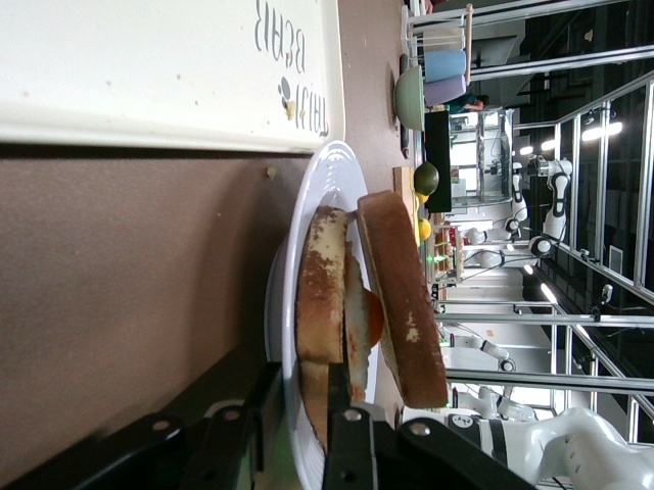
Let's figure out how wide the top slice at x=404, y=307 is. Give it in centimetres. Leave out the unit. 2.0
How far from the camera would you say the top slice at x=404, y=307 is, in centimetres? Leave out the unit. 16.4
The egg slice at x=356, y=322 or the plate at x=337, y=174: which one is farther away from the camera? plate
